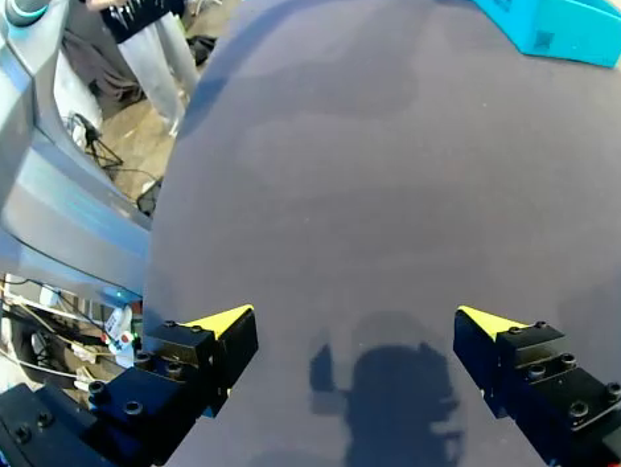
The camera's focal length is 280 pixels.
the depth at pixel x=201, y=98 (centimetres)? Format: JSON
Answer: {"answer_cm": 45.8}
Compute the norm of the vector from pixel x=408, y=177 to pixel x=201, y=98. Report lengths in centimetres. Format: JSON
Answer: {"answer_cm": 41.2}
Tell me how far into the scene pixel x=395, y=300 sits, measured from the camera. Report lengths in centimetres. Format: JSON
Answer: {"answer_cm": 25.1}
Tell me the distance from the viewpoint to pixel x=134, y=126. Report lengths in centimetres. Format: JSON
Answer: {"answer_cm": 195.4}
